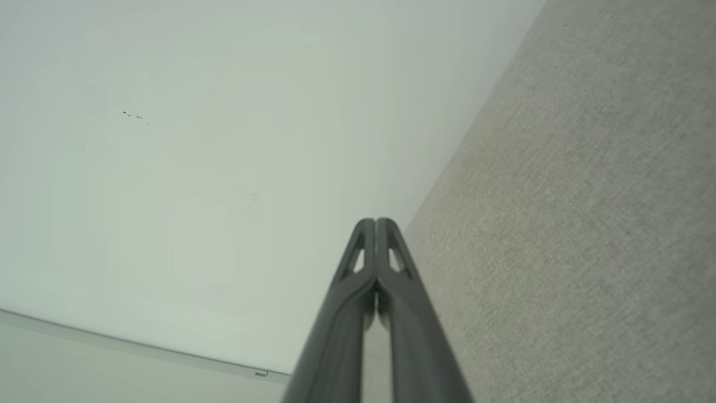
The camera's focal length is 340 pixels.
[request] Less than 90 centimeters from the camera: is that where the spot at pixel 105,107 is? Return a boolean.
[reply] true
[request] Which has the larger distance to the camera, the spot at pixel 512,241 or the spot at pixel 235,148? Reply in plain English.
[reply] The spot at pixel 235,148 is more distant.
[request] Give the depth of the spot at pixel 183,1 relative to the camera. Reply in plain English.
[reply] 53.3 centimeters.
[request] From the camera, how far is the spot at pixel 508,379? Reply in plain English.
[reply] Somewhere near 19.8 centimeters.
[request] Give the depth of the spot at pixel 171,166 relative to the camera. Reply in plain English.
[reply] Estimated at 68.7 centimeters.
[request] What is the true 3D distance from the spot at pixel 105,107 to the spot at pixel 235,148? Reply in plain English.
[reply] Around 24.1 centimeters.
[request] Camera distance of the spot at pixel 559,177? Reply in plain English.
[reply] 21.8 centimeters from the camera.
